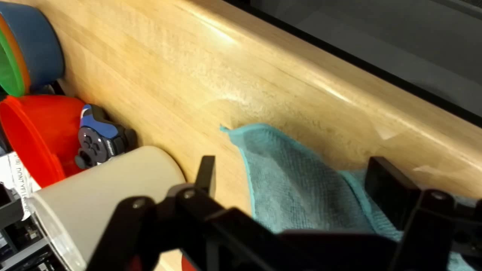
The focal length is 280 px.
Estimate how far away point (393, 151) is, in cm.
15.0
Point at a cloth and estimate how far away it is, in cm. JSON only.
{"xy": [307, 196], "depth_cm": 17.0}
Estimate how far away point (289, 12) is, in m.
1.214
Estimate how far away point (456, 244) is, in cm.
11.3
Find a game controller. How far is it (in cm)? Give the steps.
Location: (106, 139)
Endpoints: (78, 135), (136, 142)
Size in pixels = sqrt((136 - 78)^2 + (142 - 135)^2) = 58 px
Physical size ≈ 6.4 cm
Distance from the camera = focal length * physical size / size in pixels = 280 * 6.4 / 58 = 30.9 cm
